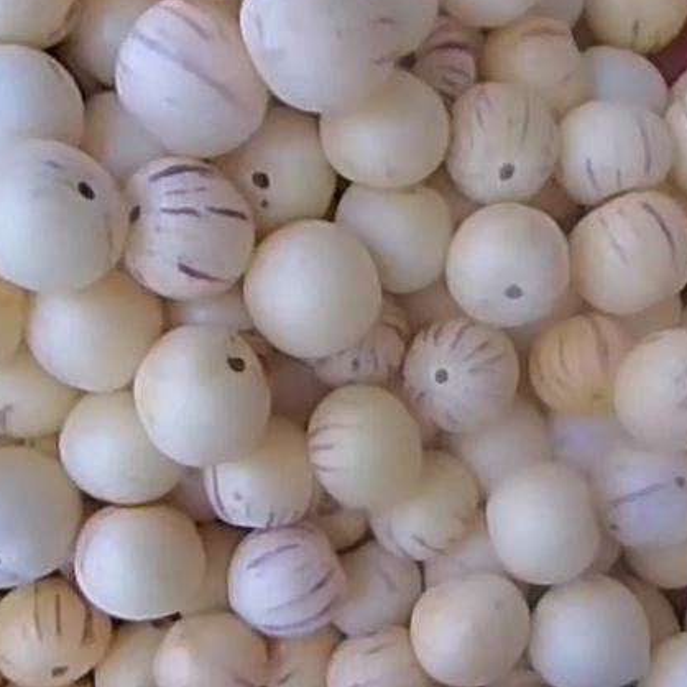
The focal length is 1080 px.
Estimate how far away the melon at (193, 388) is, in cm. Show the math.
Endpoints: (201, 325), (201, 469)
True span ≈ 5.5 cm
Span in the image = 469 − 325 = 144 px
Distance = focal length × true span ÷ span in the image = 1080 × 5.5 ÷ 144 = 41.2 cm
